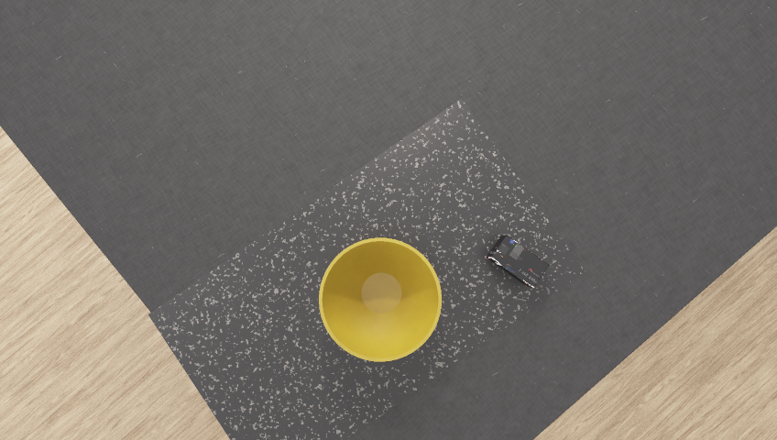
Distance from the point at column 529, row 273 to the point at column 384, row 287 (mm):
215 millimetres
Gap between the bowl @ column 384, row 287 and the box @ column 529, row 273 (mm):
94 millimetres
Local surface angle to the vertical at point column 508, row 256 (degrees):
90°
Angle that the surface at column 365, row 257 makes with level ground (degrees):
56°
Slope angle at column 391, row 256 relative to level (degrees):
55°
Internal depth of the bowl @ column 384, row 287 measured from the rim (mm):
81 millimetres
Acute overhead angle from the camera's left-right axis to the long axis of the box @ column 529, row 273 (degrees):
35°
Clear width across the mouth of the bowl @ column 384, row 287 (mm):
158 millimetres
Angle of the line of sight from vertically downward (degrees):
3°
